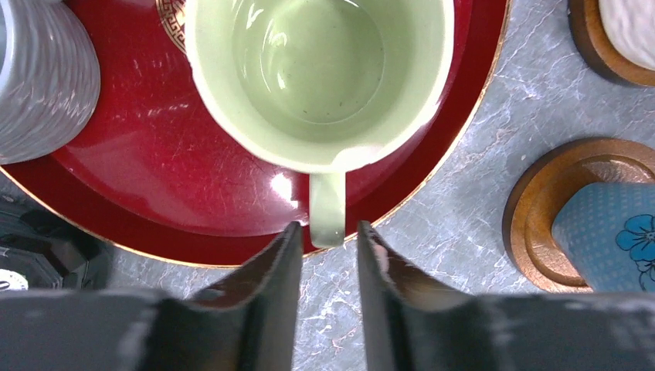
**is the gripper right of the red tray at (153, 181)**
yes

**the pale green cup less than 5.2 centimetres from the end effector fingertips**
no

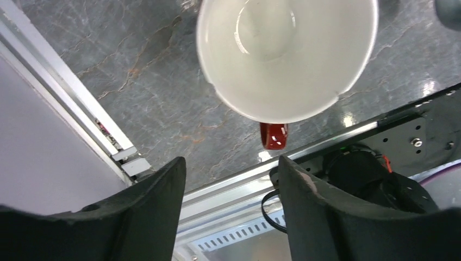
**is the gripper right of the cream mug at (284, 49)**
no

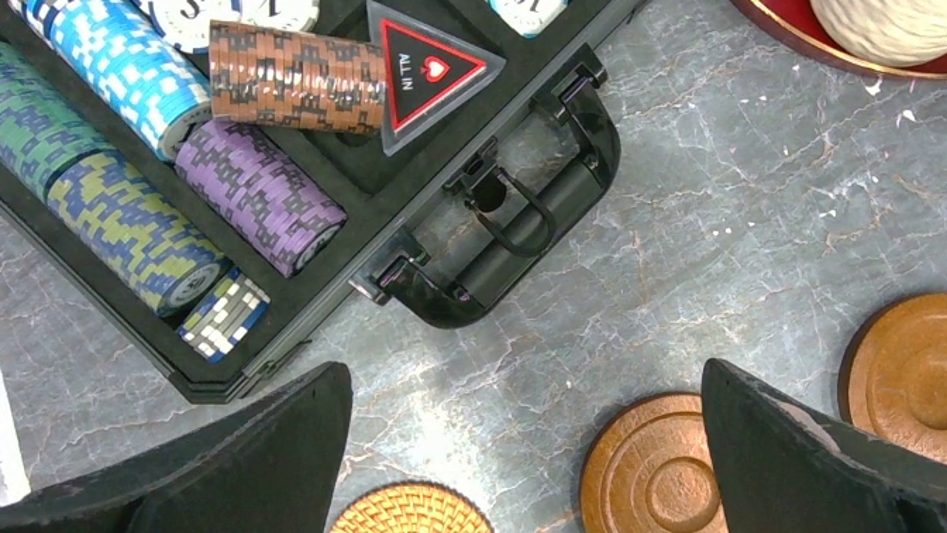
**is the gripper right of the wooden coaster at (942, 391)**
no

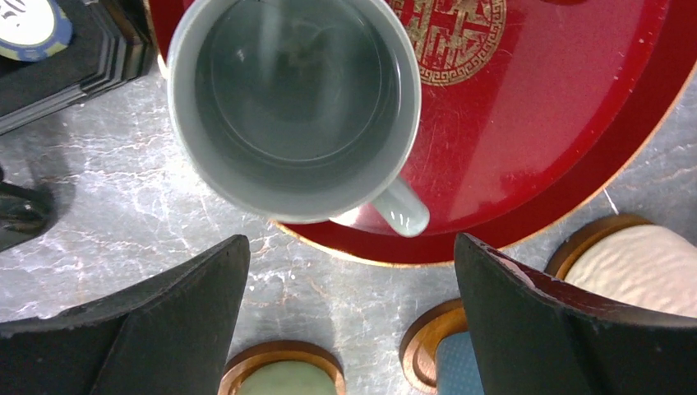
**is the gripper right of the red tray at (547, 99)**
no

